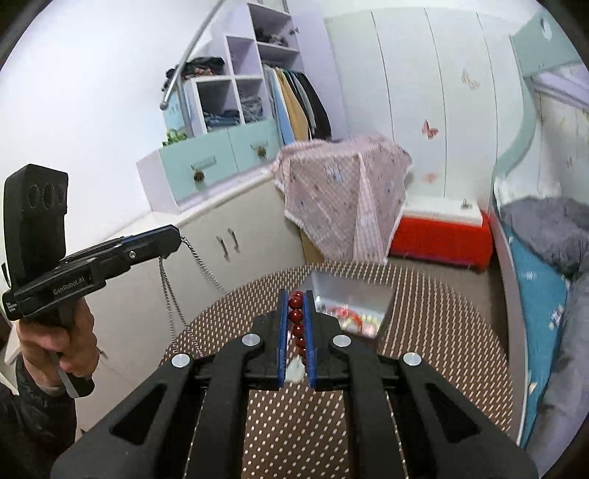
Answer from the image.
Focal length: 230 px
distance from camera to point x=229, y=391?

Around 54 mm

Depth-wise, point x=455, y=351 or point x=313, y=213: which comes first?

Point x=455, y=351

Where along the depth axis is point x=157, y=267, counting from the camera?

Around 720 mm

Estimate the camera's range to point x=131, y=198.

Around 990 mm

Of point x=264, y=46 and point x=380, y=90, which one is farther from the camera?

Point x=380, y=90

